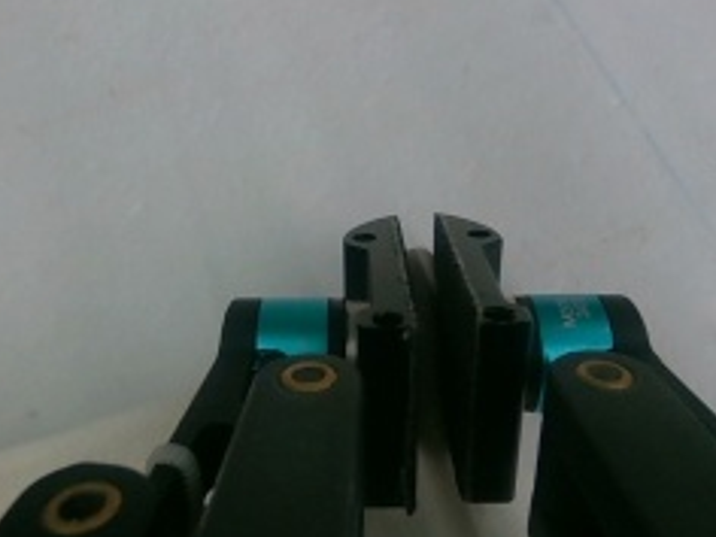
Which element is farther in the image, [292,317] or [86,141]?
[86,141]

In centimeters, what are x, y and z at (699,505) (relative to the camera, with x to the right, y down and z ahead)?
(2.8, 1.9, 5.4)

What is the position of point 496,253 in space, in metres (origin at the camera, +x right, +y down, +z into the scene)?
(0.020, -0.002, 0.095)

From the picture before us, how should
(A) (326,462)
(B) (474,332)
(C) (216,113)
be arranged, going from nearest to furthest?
(A) (326,462)
(B) (474,332)
(C) (216,113)

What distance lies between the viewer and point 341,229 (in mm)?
123

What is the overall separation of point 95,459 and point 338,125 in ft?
0.25

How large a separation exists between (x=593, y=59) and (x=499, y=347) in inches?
3.29

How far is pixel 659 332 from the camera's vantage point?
0.11 meters

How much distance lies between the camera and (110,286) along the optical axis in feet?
0.39

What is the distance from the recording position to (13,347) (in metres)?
0.12

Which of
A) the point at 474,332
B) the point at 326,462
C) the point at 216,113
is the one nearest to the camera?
the point at 326,462

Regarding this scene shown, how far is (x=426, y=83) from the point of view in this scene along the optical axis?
0.14 meters

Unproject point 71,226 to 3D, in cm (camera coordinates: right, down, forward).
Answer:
(-5.5, -0.8, 12.5)

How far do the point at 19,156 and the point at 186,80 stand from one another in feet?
0.12

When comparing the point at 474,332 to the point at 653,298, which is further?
the point at 653,298

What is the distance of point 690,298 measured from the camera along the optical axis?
0.12 metres

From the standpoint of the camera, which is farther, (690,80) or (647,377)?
(690,80)

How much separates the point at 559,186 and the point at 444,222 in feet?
0.12

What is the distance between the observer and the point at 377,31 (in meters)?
0.14

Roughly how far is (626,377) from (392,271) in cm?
3.2

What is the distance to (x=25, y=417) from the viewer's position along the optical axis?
0.364ft

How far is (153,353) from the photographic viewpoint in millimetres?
115

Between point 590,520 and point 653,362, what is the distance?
0.081 feet
